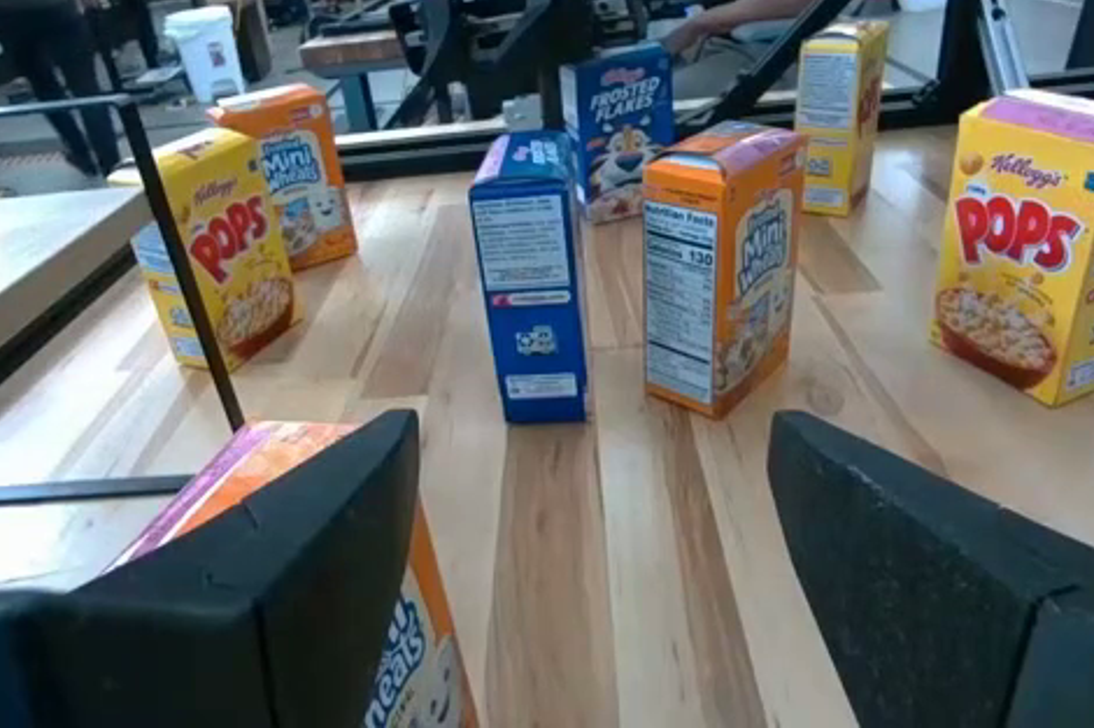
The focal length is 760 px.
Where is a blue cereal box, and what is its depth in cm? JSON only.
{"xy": [615, 87], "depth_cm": 54.2}
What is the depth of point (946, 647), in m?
0.068
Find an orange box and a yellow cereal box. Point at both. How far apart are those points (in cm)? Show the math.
Orange box: at (280, 115), depth ~ 52.1 cm
Yellow cereal box: at (1071, 161), depth ~ 29.9 cm
Offset in the image plane ~ 39.9 cm
Depth offset = 52.1 - 29.9 = 22.2 cm
Distance = sqrt(offset in the image plane**2 + depth offset**2) = sqrt(39.9**2 + 22.2**2) = 45.7 cm
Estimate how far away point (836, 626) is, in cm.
8.7
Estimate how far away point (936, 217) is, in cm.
53.1
